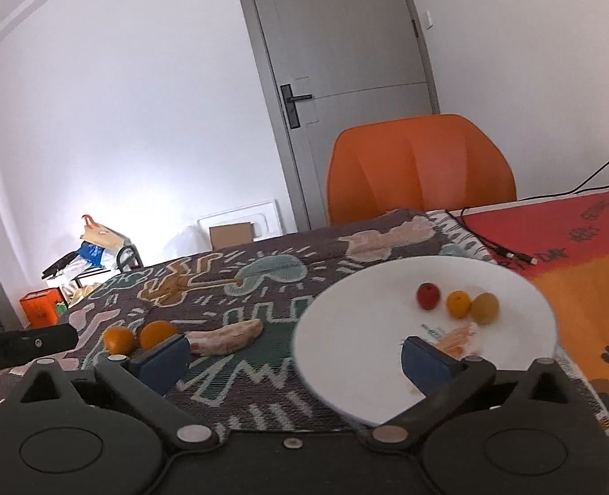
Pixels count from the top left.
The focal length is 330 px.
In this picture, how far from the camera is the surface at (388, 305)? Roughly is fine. 30 centimeters.
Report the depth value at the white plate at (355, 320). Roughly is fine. 29 centimeters.
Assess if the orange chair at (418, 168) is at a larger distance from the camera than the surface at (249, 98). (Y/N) N.
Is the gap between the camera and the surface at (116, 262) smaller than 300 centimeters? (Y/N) Y.
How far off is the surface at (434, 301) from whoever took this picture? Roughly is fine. 29 centimeters.
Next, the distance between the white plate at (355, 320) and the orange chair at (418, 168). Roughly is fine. 61 centimeters.
